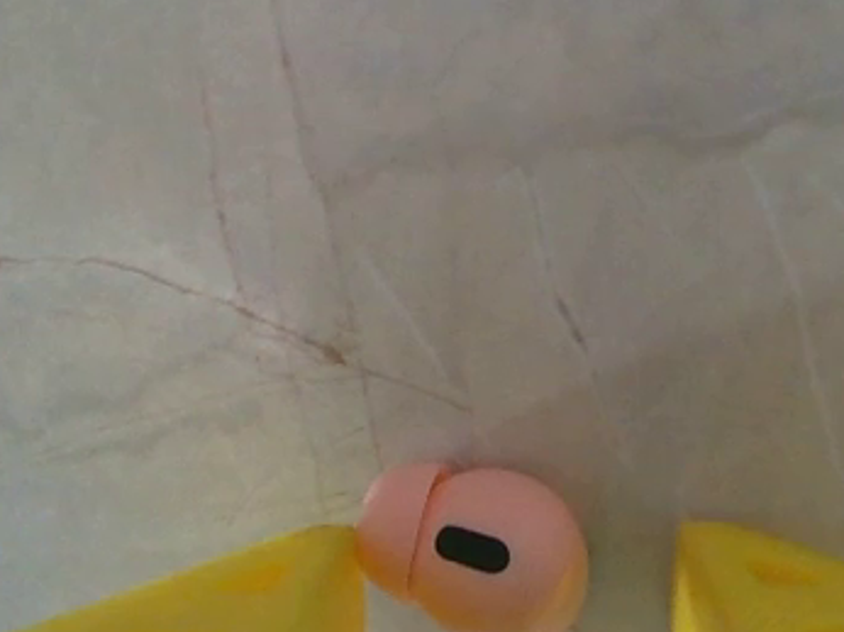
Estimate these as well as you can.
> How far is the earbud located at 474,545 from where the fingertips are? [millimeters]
7 mm
